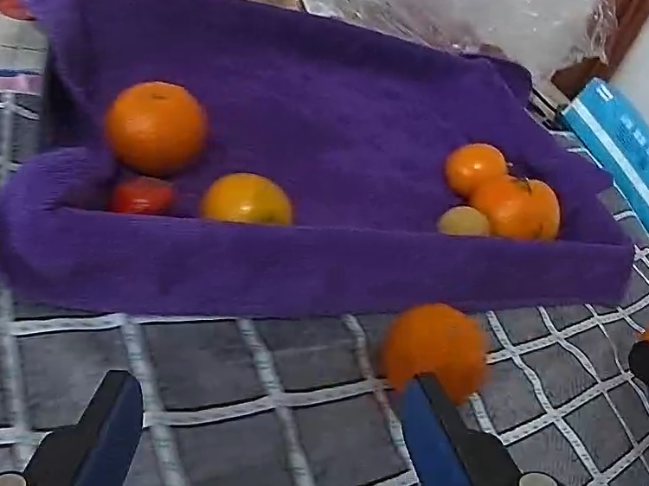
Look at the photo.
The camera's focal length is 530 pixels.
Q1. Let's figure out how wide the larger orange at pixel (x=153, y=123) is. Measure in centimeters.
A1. It measures about 4.0cm.

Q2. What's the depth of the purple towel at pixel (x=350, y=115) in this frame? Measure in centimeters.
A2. That's 31.7cm.

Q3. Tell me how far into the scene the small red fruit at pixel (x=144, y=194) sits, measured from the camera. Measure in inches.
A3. I'd say 7.1in.

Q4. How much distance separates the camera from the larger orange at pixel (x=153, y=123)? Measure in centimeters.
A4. About 20.1cm.

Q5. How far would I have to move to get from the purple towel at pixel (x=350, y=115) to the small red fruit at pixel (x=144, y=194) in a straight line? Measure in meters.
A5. approx 0.177m

